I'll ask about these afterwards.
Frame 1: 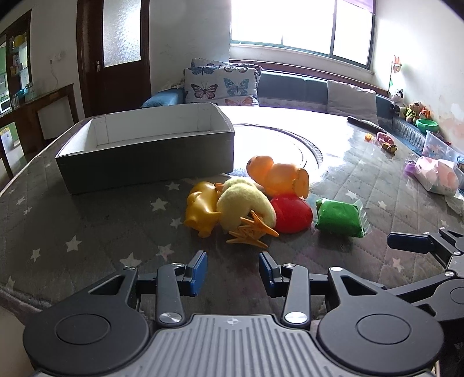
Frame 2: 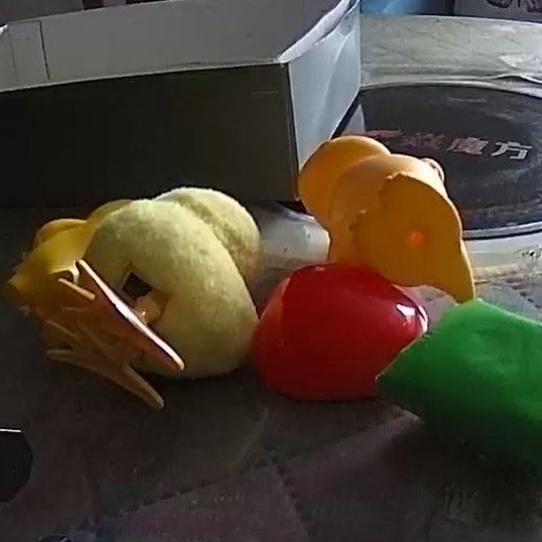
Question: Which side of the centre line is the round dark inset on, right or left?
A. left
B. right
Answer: B.

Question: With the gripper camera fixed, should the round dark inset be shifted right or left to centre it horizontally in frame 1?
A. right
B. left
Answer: A.

